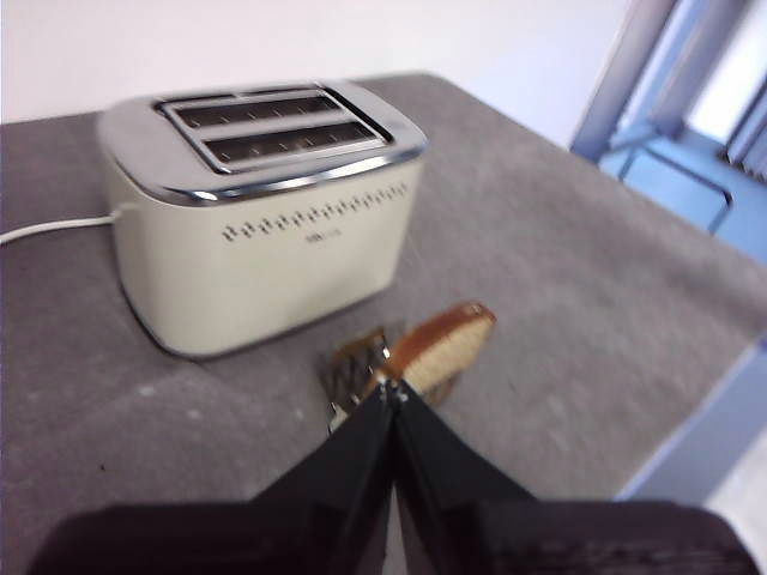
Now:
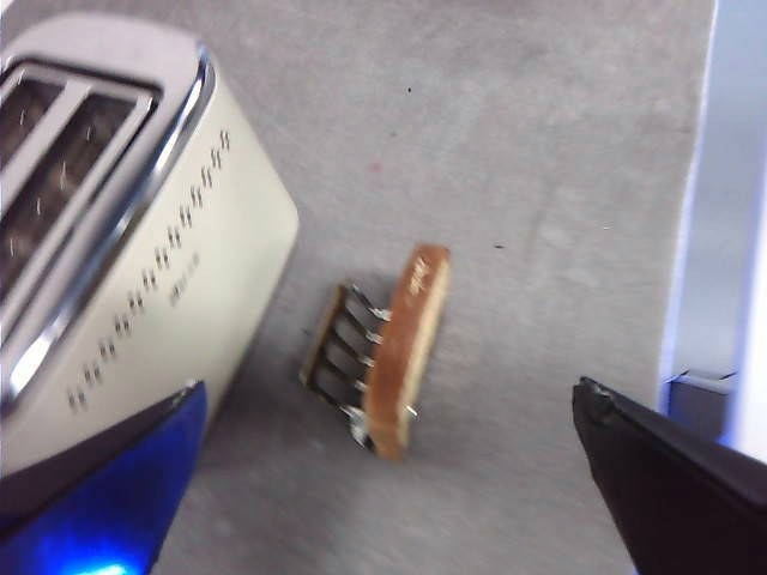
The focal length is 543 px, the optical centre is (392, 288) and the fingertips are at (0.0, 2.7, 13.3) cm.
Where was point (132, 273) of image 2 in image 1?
[304, 203]
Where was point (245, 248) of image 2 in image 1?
[358, 259]
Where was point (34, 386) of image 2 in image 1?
[219, 201]
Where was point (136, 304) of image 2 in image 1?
[293, 220]
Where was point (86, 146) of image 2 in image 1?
[328, 140]
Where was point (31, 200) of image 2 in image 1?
[278, 140]
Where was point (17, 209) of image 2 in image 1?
[266, 137]
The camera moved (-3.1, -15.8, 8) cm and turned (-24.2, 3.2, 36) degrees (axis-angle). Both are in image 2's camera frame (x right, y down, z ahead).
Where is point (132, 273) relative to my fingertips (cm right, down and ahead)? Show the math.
Match in image 1: (304, 203)
Lens distortion: small
With the camera's turn undone = (304, 203) rotated by (24.2, -3.2, -36) degrees = (143, 45)
Disparity in y = 45 − 273 = -228 px
Pixels from centre = 45 − 288 = -243 px
Depth = (focal length × move down − pixels from centre × move ahead) / disparity = (543 × (-15.8) − (-243) × 8) / (-228) = (-8579.4 − (-1944)) / (-228) = -6635.4 / (-228) = 29.1 cm
Right of the camera = (x − centre x) × depth / focal length = (132 − 392) × 29.1 / 543 = -13.9 cm
Down from the camera = (y − centre y) × depth / focal length = (273 − 288) × 29.1 / 543 = -0.8 cm
Offset = (right, down, depth) − fingertips = (-13.9, -0.8, 29.1) − (0.0, 2.7, 13.3) = (-13.9, -3.5, 15.8) cm
Between the fingers? no
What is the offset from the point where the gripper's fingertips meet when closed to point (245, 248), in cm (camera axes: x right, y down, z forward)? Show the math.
Match in image 1: (358, 259)
Lens distortion: small
With the camera's turn undone = (358, 259) rotated by (24.2, -3.2, -36) degrees = (236, 65)
Disparity in y = 65 − 248 = -183 px
Pixels from centre = 65 − 288 = -223 px
Depth = (focal length × move down − pixels from centre × move ahead) / disparity = (543 × (-15.8) − (-223) × 8) / (-183) = (-8579.4 − (-1784)) / (-183) = -6795.4 / (-183) = 37.1 cm
Right of the camera = (x − centre x) × depth / focal length = (245 − 392) × 37.1 / 543 = -10.0 cm
Down from the camera = (y − centre y) × depth / focal length = (248 − 288) × 37.1 / 543 = -2.7 cm
Offset = (right, down, depth) − fingertips = (-10.0, -2.7, 37.1) − (0.0, 2.7, 13.3) = (-10.0, -5.4, 23.8) cm
Between the fingers? no
